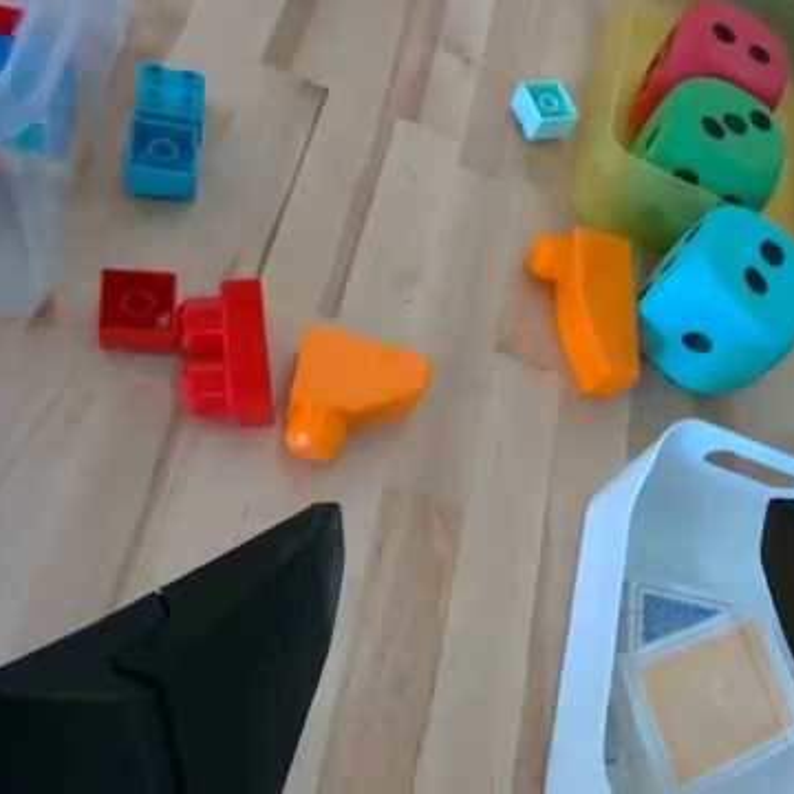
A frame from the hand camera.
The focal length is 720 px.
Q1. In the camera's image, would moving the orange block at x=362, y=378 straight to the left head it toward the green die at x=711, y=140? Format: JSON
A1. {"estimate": "no"}

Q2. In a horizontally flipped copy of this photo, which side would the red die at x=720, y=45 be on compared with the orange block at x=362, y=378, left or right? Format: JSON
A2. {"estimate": "left"}

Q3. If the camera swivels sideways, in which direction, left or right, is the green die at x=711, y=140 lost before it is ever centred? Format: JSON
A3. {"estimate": "left"}

